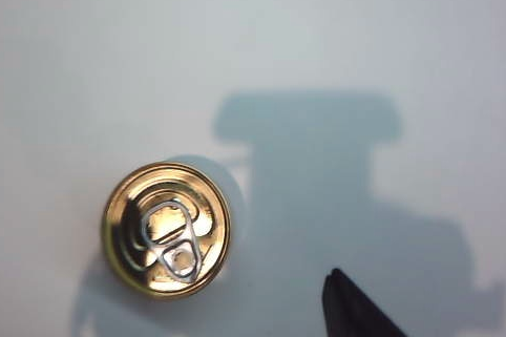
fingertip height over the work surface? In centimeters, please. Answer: about 13.2 cm
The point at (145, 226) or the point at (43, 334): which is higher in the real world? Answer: the point at (145, 226)
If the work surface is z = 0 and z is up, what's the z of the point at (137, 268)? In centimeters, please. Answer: about 3.6 cm
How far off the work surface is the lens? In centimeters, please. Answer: about 23.2 cm
